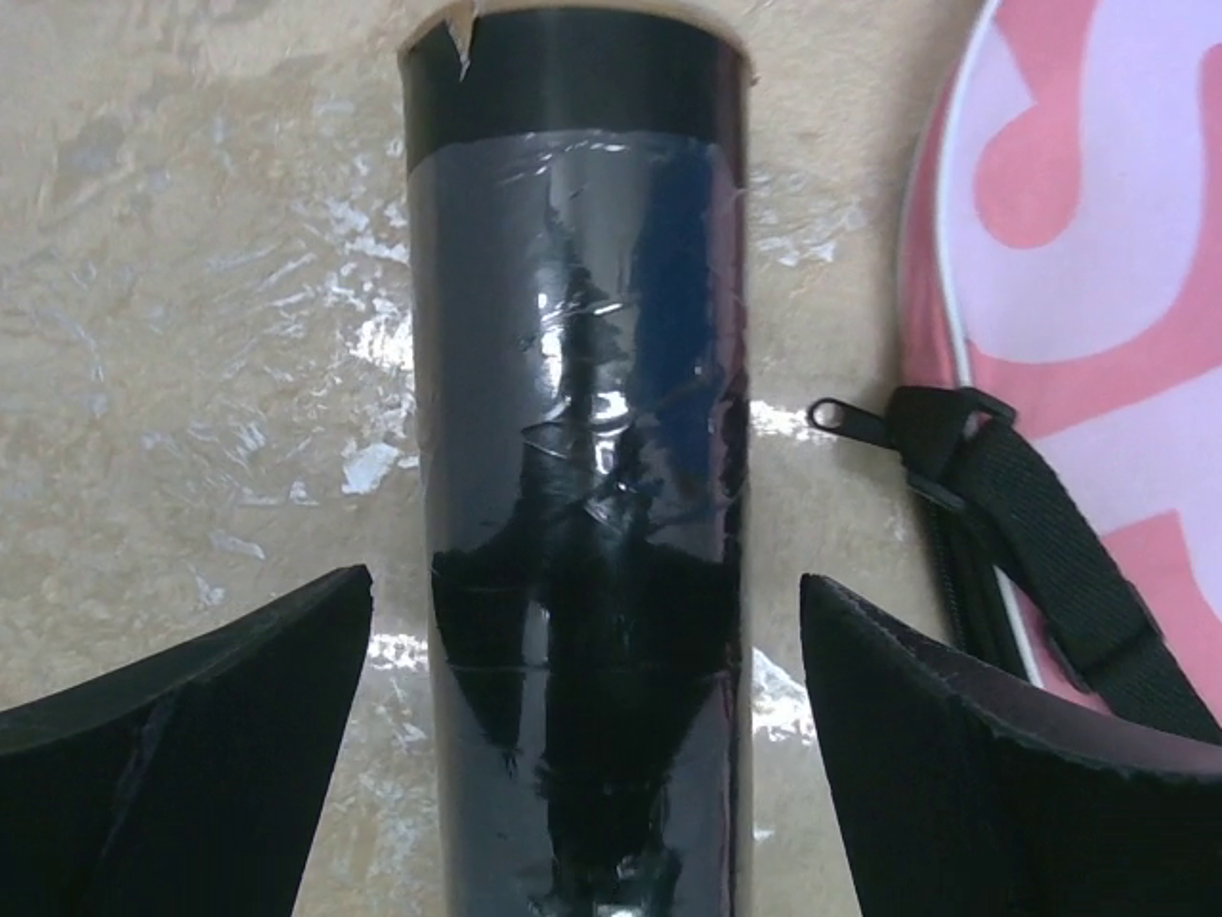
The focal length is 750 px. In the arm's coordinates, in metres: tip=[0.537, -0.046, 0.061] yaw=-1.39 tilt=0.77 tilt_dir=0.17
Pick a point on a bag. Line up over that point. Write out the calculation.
Bag: at (1062, 253)
Going straight down, the gripper lands at: (582, 587)
Gap right in the image ≈ 0.104 m
Gap up in the image ≈ 0.069 m
Image right, in the arm's axes = (cos(yaw), sin(yaw)) = (cos(-1.39), sin(-1.39)) = (0.180, -0.984)
Image up, in the arm's axes = (-sin(yaw), cos(yaw)) = (0.984, 0.180)
Move = gap right · image right + gap up · image up = 0.104 · (0.180, -0.984) + 0.069 · (0.984, 0.180) = (0.087, -0.090) m
Goal = tip + move = (0.537, -0.046) + (0.087, -0.090) = (0.624, -0.136) m
Length of the move = √(0.087² + (-0.090)²) = 0.125 m
Lined up to begin with (within 0.02 m)? 0.125 ≥ 0.02, so no
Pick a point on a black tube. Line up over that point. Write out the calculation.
Black tube: at (579, 148)
Going straight down, the gripper lands at: (582, 587)
Gap right in the image ≈ 0.001 m
Gap up in the image ≈ 0.076 m
Image right, in the arm's axes = (cos(yaw), sin(yaw)) = (cos(-1.39), sin(-1.39)) = (0.180, -0.984)
Image up, in the arm's axes = (-sin(yaw), cos(yaw)) = (0.984, 0.180)
Move = gap right · image right + gap up · image up = 0.001 · (0.180, -0.984) + 0.076 · (0.984, 0.180) = (0.075, 0.013) m
Goal = tip + move = (0.537, -0.046) + (0.075, 0.013) = (0.612, -0.033) m
Length of the move = √(0.075² + 0.013²) = 0.076 m
Lined up to begin with (within 0.02 m)? 0.076 ≥ 0.02, so no
